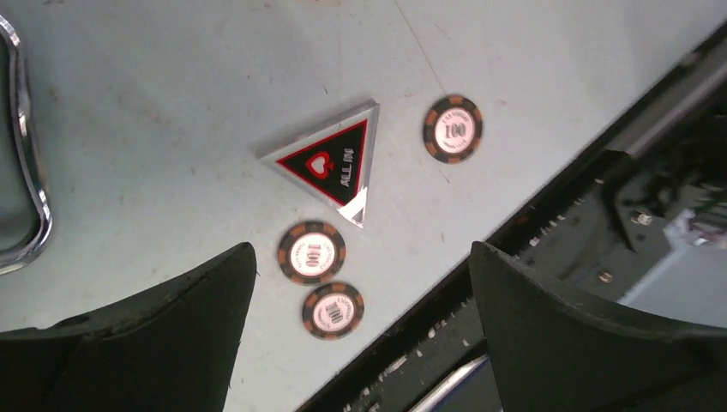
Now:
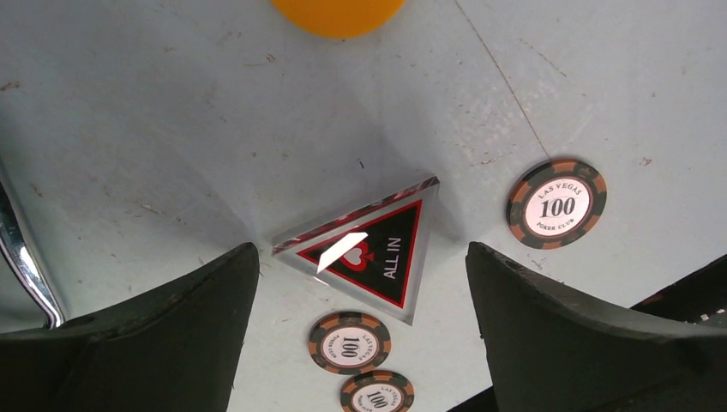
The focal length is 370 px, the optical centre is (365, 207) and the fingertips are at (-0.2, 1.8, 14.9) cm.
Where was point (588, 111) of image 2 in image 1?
[465, 65]
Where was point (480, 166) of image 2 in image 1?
[404, 98]
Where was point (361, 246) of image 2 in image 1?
[324, 156]
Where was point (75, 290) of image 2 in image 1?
[66, 199]
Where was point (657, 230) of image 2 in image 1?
[515, 152]
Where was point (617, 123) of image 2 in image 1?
[483, 74]
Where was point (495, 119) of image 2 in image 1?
[412, 65]
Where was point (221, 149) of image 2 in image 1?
[223, 71]
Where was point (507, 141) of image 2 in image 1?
[420, 81]
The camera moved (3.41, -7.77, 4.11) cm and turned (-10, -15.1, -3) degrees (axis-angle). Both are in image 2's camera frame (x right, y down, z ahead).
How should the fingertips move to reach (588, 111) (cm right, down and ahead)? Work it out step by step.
Match in image 1: (465, 65)
Lens distortion: small
Without the rotation = (465, 65) rotated by (10, 15.1, 3) degrees = (609, -31)
Parallax in y = -31 − 111 = -142 px
Pixels from centre = -31 − 207 = -238 px
Depth = (focal length × move down − pixels from centre × move ahead) / parallax = (370 × (-7.77) − (-238) × 4.11) / (-142) = (-2874.9 − (-978.18)) / (-142) = -1896.72 / (-142) = 13.4 cm
Right of the camera = (x − centre x) × depth / focal length = (588 − 365) × 13.4 / 370 = 8.1 cm
Down from the camera = (y − centre y) × depth / focal length = (111 − 207) × 13.4 / 370 = -3.5 cm
Offset = (right, down, depth) − fingertips = (8.1, -3.5, 13.4) − (-0.2, 1.8, 14.9) = (8.3, -5.3, -1.5) cm
Between the fingers? no
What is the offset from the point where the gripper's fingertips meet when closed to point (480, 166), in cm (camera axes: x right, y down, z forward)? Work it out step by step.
Match in image 1: (404, 98)
Lens distortion: small
Without the rotation = (404, 98) rotated by (10, 15.1, 3) degrees = (524, 17)
Parallax in y = 17 − 166 = -149 px
Pixels from centre = 17 − 207 = -190 px
Depth = (focal length × move down − pixels from centre × move ahead) / parallax = (370 × (-7.77) − (-190) × 4.11) / (-149) = (-2874.9 − (-780.9)) / (-149) = -2094 / (-149) = 14.1 cm
Right of the camera = (x − centre x) × depth / focal length = (480 − 365) × 14.1 / 370 = 4.4 cm
Down from the camera = (y − centre y) × depth / focal length = (166 − 207) × 14.1 / 370 = -1.6 cm
Offset = (right, down, depth) − fingertips = (4.4, -1.6, 14.1) − (-0.2, 1.8, 14.9) = (4.6, -3.4, -0.8) cm
Between the fingers? no
